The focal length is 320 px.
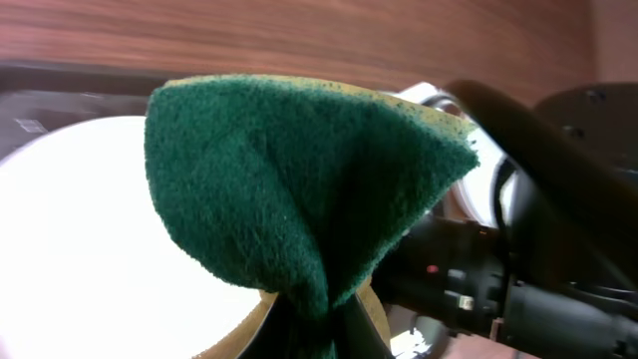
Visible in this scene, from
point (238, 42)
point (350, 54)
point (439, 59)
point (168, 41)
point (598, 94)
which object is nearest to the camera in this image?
point (598, 94)

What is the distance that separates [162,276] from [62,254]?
0.06 meters

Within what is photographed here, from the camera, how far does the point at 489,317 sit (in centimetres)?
14.6

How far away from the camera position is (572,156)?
0.09 m

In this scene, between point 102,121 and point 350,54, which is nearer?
point 102,121

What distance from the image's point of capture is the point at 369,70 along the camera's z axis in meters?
0.34

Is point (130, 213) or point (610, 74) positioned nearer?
point (130, 213)

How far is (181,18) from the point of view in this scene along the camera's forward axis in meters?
0.24

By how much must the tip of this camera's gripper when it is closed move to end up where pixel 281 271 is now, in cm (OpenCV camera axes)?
(-0.7, -1.3, -2.3)

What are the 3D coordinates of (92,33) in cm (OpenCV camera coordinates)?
(-15.3, -9.8, 21.5)

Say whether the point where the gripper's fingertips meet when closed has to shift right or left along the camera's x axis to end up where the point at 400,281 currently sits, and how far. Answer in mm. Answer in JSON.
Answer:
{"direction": "right", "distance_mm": 43}

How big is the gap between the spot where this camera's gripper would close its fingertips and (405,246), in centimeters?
8.9

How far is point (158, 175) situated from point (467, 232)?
14.7 centimetres

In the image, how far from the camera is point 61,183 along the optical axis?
19.9 centimetres

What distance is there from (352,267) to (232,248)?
2.8 centimetres

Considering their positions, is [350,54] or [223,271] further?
[350,54]

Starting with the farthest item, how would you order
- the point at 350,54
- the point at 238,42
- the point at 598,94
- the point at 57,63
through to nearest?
the point at 350,54
the point at 238,42
the point at 57,63
the point at 598,94

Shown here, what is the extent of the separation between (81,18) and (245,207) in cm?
23.0

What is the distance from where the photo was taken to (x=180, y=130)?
7.2 cm

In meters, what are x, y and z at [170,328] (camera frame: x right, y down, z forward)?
(-0.104, 0.105, 0.226)

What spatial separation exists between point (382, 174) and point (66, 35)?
244mm

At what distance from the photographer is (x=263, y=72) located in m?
0.28

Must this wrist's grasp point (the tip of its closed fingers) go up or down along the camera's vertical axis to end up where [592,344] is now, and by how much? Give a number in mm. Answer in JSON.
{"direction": "down", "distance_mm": 30}

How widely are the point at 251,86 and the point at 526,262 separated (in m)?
0.13

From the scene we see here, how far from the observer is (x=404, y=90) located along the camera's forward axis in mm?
362

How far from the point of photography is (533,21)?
53.4 cm

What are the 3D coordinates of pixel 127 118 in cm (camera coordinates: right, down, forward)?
(-13.2, -4.2, 22.0)
